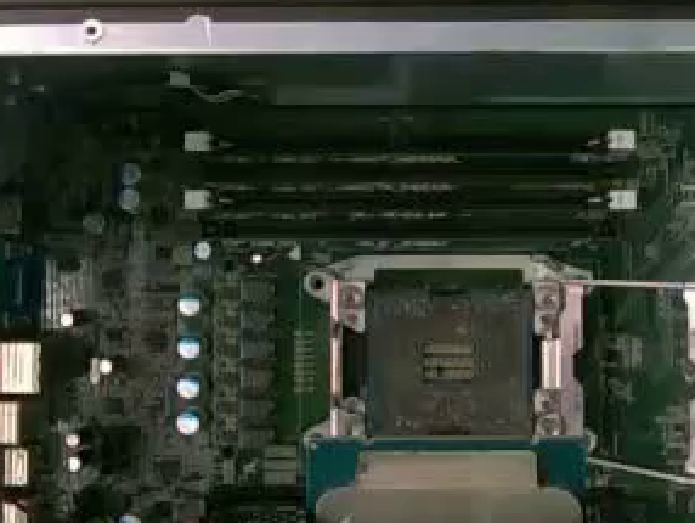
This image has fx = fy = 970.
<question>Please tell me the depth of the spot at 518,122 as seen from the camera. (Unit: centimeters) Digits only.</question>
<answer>34.2</answer>
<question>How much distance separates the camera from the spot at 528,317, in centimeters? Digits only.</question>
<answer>34.2</answer>
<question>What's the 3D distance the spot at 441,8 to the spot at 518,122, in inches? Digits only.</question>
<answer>5.9</answer>
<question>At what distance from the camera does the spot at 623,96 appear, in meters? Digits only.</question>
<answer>0.322</answer>
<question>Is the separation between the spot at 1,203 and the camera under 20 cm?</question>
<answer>nope</answer>
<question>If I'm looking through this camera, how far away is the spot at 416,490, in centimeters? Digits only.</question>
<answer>15.4</answer>
